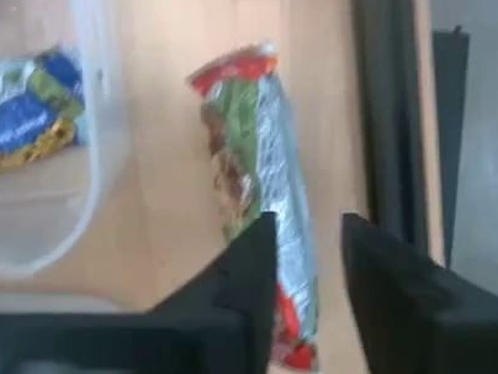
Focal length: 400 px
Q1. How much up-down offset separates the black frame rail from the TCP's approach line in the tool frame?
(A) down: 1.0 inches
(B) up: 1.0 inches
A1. (B) up: 1.0 inches

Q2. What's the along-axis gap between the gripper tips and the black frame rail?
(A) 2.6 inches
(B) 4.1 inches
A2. (A) 2.6 inches

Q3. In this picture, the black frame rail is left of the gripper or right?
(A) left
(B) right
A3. (B) right

